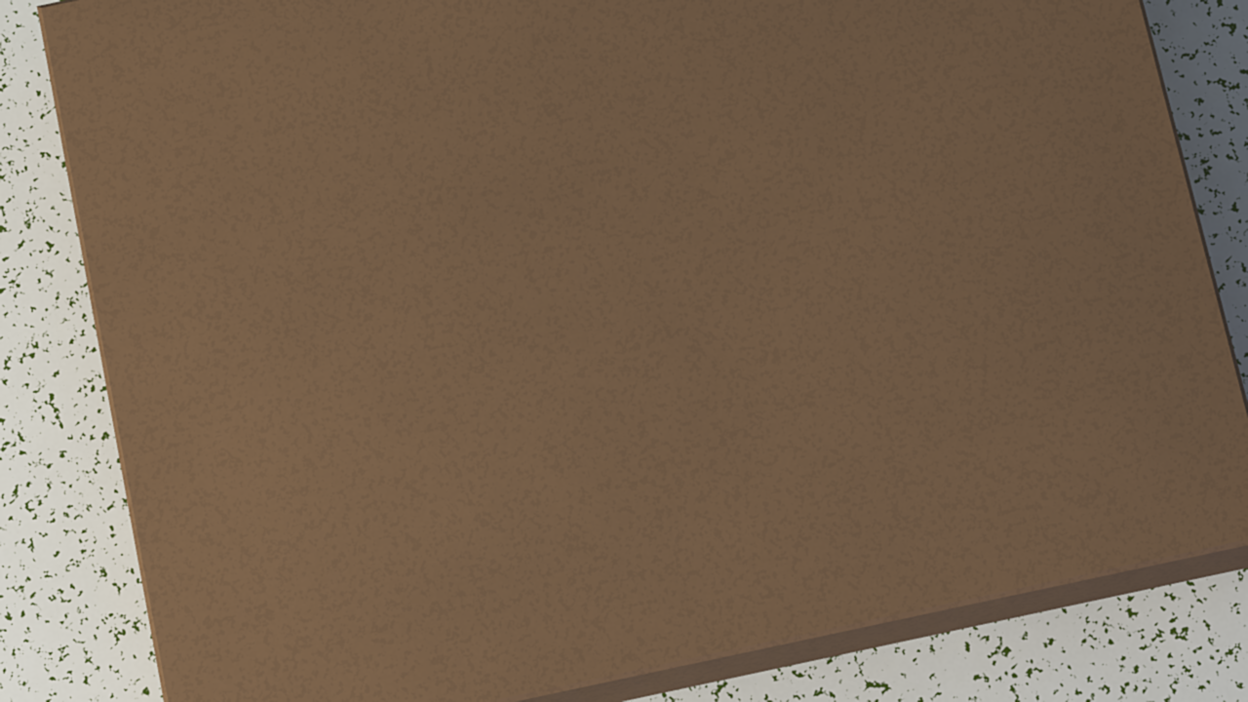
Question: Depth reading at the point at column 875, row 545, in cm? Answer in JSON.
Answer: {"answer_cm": 53.4}

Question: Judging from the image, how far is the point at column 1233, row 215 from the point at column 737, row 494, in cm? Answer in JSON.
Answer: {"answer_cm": 10.4}

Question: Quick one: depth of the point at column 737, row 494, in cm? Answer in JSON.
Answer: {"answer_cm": 53.6}

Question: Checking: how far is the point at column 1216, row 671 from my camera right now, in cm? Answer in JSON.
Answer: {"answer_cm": 55.8}

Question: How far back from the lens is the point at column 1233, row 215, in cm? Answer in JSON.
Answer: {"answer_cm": 57.5}

